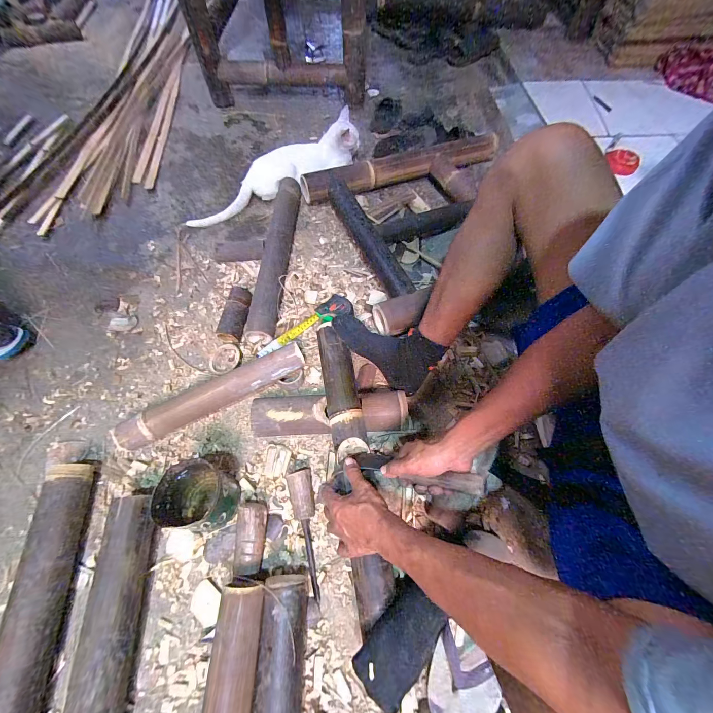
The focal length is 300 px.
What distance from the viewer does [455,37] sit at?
3.755 ft

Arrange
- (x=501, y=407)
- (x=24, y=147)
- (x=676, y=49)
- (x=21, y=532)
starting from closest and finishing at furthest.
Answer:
(x=501, y=407) → (x=21, y=532) → (x=24, y=147) → (x=676, y=49)

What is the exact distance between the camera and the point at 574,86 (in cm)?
110.2

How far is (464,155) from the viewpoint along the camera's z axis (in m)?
0.94

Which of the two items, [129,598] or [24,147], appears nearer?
[129,598]

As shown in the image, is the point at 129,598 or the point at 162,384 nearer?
the point at 129,598

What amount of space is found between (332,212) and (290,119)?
20.04 inches

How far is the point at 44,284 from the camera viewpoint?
2.534 feet

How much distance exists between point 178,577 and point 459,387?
62.9 cm

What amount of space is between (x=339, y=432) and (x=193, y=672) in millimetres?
413

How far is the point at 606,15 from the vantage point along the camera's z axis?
111.3cm

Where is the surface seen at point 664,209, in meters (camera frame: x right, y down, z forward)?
(0.245, -0.117, 0.241)

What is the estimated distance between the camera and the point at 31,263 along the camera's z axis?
801 mm

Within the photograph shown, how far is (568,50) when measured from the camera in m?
1.16

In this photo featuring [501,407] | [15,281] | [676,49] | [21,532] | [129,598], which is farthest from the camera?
[676,49]

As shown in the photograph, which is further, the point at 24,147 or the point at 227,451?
the point at 24,147

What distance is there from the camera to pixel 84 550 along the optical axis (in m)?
0.52

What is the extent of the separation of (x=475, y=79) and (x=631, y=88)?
54.0 centimetres

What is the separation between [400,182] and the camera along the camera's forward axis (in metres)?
0.96

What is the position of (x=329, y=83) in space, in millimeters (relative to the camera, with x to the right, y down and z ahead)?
(-101, -1012, 1123)

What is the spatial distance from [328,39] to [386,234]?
1048 millimetres

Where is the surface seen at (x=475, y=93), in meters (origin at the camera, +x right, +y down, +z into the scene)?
(0.460, -1.016, 1.172)

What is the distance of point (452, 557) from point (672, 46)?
1750 millimetres
